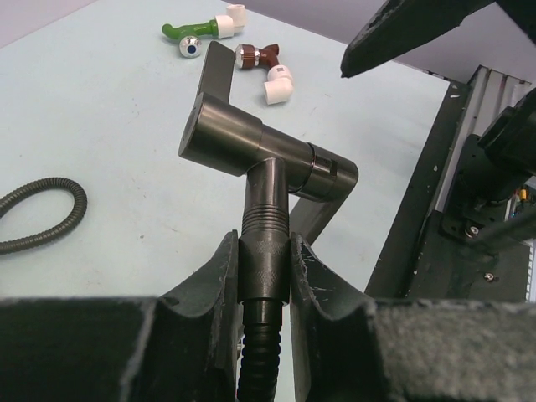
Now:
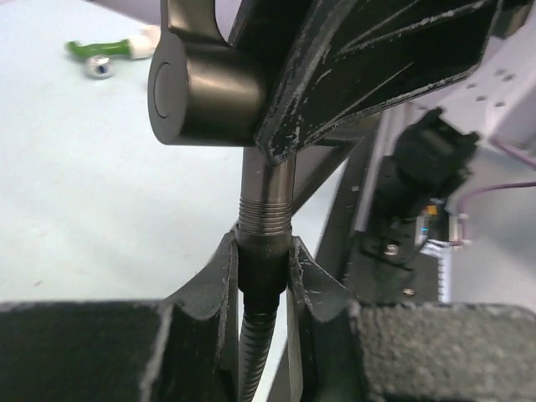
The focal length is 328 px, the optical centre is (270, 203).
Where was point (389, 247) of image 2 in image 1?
[470, 229]
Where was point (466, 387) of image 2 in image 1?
on the gripper
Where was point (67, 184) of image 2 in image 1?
[163, 153]
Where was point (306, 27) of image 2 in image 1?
moved
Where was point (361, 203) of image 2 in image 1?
[442, 183]
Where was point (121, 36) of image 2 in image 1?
[210, 16]
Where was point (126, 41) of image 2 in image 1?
[213, 21]
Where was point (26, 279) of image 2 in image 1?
[132, 232]
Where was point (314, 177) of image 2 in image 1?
moved
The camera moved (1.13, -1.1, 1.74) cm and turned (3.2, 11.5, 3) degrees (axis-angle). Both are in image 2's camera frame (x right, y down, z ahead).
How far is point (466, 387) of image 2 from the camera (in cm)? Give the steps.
Match in image 1: it moves with the camera, so can't triangulate
Depth by eye ≈ 3.0 cm
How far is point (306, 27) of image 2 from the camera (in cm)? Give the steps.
Match in image 1: it moved, so can't triangulate
Depth by eye ≈ 8.8 cm
